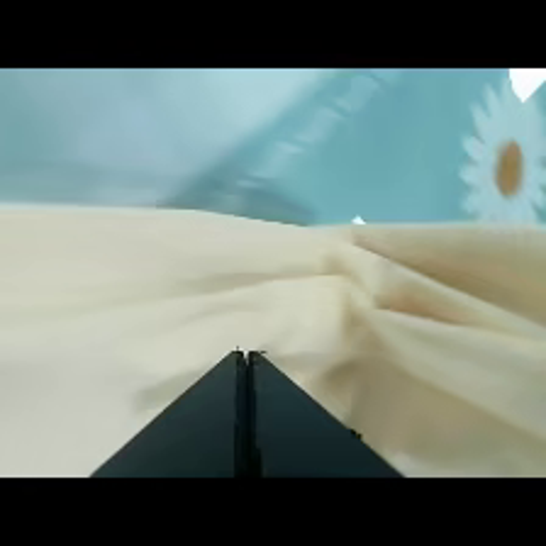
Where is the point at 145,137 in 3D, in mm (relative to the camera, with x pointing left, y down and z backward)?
(49, -64, -259)

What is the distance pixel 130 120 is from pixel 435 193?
226 millimetres

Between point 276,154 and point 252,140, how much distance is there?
0.018 m

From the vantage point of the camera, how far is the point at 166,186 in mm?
272

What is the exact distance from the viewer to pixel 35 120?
230 millimetres

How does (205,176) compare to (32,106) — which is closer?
(32,106)

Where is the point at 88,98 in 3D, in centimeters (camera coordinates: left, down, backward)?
(6.8, -7.5, -24.0)

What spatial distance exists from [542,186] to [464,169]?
11.0 cm

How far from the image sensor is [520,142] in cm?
44.7

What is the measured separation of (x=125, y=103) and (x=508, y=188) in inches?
12.53

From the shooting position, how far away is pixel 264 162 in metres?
0.303

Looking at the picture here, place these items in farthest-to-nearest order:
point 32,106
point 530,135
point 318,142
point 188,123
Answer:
point 530,135, point 318,142, point 188,123, point 32,106

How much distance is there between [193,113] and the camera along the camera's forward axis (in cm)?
27.1

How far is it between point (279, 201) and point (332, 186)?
0.040 metres

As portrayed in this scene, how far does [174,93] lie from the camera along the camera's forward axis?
0.862ft

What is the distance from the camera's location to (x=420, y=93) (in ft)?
1.201

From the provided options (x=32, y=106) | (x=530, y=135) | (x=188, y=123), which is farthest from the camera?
(x=530, y=135)

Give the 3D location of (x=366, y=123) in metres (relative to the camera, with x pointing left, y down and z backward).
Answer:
(-0.066, -0.093, -0.342)

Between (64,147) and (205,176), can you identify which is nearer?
(64,147)

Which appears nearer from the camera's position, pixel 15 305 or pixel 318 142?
pixel 15 305

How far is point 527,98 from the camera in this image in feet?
1.449

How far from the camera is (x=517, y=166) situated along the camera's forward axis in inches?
17.76

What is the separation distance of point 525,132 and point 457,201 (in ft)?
0.311
